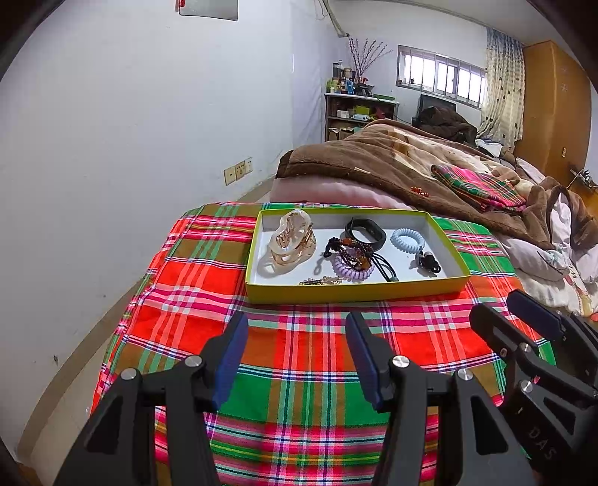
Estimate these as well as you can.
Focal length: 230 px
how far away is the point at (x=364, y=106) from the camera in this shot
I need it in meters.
about 1.929 meters
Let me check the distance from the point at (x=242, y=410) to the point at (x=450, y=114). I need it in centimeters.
about 262.8 centimeters
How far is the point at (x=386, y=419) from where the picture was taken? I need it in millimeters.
about 151 millimeters
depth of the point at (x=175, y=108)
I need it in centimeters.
about 71.6 centimeters
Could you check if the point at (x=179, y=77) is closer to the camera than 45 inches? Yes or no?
yes
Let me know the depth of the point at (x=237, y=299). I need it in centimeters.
about 25.5 centimeters
